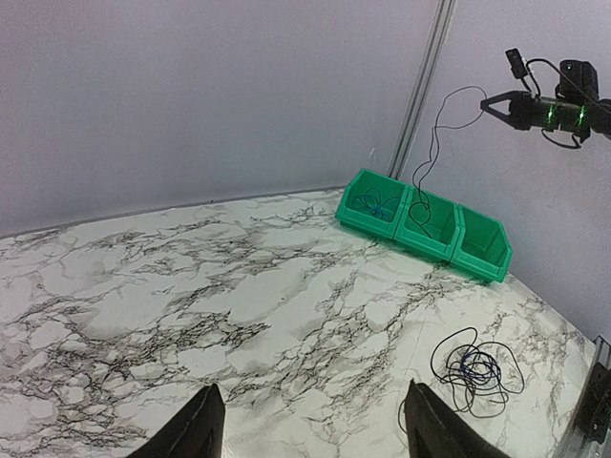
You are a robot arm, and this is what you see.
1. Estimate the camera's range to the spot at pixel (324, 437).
About 11.4 inches
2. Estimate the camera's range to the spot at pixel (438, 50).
About 28.8 inches
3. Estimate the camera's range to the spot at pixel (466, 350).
About 16.7 inches
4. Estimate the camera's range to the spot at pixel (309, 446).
About 10.9 inches
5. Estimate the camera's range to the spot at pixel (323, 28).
About 22.2 inches
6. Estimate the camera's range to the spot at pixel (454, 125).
About 29.9 inches
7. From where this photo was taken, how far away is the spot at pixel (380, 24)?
About 24.5 inches
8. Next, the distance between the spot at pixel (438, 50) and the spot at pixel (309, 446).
About 36.0 inches
